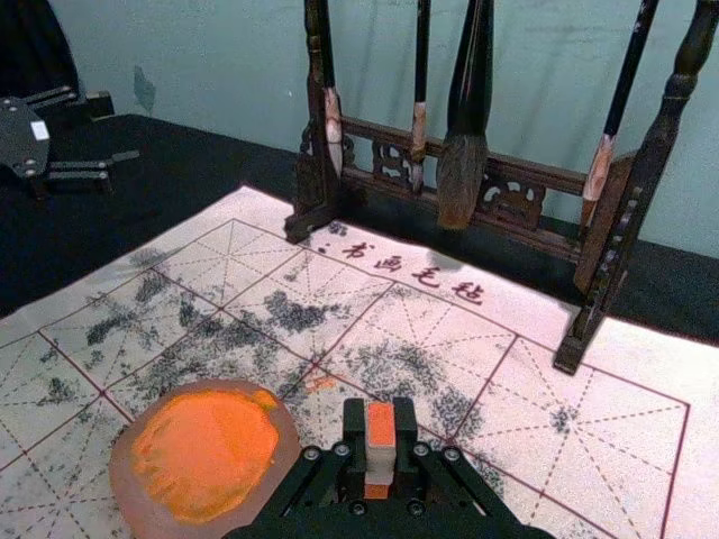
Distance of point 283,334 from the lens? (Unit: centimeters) 31.8 cm
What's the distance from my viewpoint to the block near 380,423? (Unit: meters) 0.151 m
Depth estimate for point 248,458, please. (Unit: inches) 8.9 in
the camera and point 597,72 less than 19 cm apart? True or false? False
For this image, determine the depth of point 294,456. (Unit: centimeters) 23.0 cm
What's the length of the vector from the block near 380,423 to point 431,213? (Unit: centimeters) 30.3 cm
